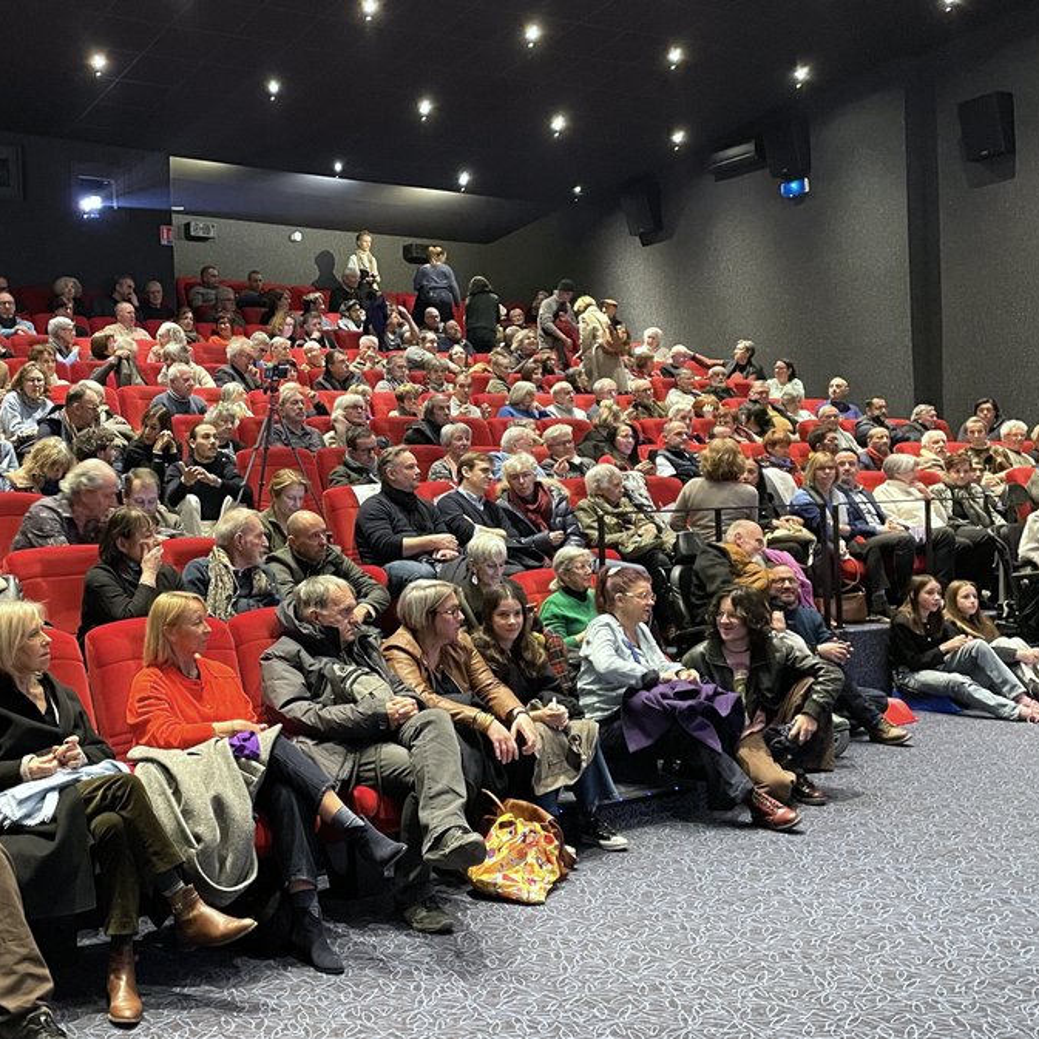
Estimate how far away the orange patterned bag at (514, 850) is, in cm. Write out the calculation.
Opposite edges: (538, 805), (508, 902)
True size ≈ 24.0 cm
Size in pixels = sqrt((538 - 508)^2 + (902 - 805)^2) = 102 px
Focal length ≈ 1290 px
Depth = focal length * true size / size in pixels = 1290 * 24.0 / 102 = 303.5 cm
